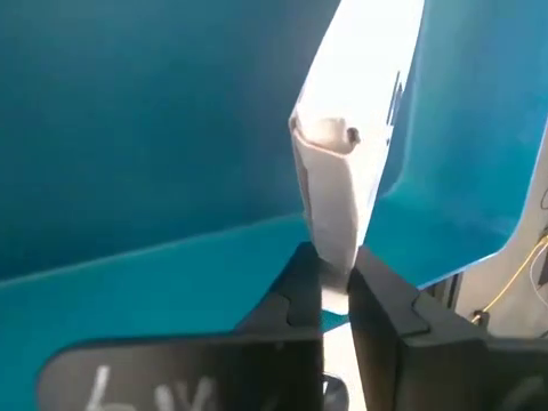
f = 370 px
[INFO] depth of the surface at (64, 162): 0.123 meters.
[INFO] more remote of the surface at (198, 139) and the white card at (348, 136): The surface at (198, 139).
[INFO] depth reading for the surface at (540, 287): 2.675 meters.
